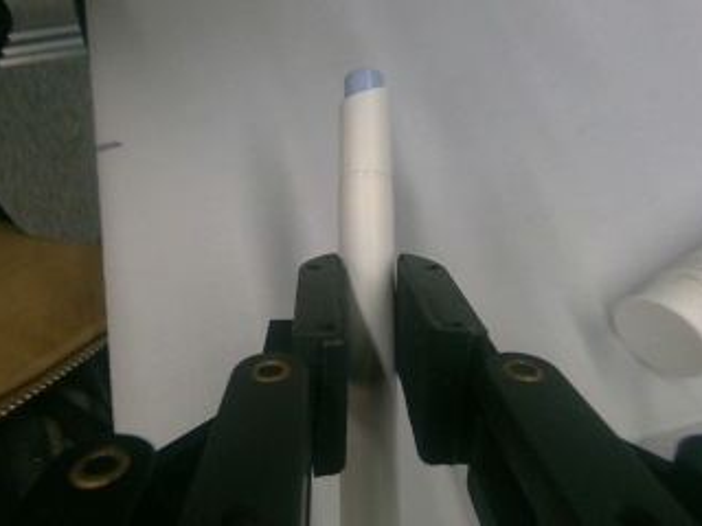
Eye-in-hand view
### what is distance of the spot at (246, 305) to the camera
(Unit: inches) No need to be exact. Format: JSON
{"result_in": 6}

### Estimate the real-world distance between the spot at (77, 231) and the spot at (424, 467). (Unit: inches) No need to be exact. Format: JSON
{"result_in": 34}

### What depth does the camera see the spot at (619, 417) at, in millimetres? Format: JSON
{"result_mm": 144}

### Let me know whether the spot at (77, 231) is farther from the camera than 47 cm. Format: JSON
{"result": true}

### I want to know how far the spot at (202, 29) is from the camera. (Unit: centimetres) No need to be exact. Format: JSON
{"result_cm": 18}

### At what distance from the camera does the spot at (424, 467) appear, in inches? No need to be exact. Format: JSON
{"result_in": 5}

